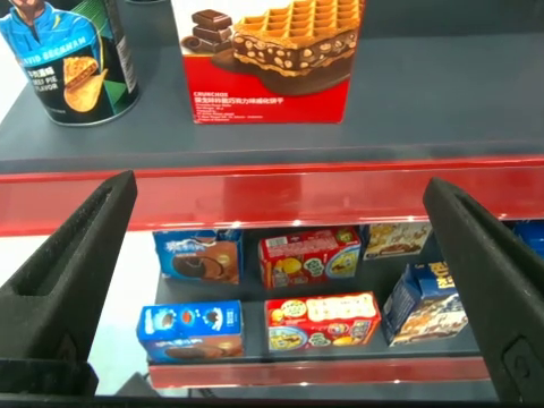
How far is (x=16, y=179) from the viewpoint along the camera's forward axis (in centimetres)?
19.6

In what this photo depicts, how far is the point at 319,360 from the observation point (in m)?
0.485

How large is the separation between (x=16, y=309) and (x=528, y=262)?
11.5 centimetres

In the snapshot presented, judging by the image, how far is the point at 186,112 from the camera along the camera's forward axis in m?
0.232

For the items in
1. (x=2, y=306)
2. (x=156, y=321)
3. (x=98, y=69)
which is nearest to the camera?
(x=2, y=306)

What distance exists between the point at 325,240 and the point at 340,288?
89 millimetres

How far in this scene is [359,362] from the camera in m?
0.495

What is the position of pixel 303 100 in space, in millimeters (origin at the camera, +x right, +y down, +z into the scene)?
(18, -60, 218)

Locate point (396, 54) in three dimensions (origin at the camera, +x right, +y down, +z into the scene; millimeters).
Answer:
(95, -115, 291)

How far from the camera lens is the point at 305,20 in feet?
0.608

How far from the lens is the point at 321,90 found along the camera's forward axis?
21.4cm

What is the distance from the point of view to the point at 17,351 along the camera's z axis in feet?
0.208

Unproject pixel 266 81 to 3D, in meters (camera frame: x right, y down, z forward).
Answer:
(-0.003, -0.069, 0.207)

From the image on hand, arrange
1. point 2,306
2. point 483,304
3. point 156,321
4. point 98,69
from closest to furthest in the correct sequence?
1. point 2,306
2. point 483,304
3. point 98,69
4. point 156,321

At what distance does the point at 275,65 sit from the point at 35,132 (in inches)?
5.88

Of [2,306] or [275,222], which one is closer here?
[2,306]

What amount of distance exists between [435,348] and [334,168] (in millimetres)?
409

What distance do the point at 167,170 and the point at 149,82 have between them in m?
0.083

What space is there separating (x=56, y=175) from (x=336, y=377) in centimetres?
44.3

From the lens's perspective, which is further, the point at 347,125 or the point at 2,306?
the point at 347,125

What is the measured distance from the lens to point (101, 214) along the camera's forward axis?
98 mm

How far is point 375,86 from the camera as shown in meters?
0.260

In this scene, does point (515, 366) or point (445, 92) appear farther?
point (445, 92)
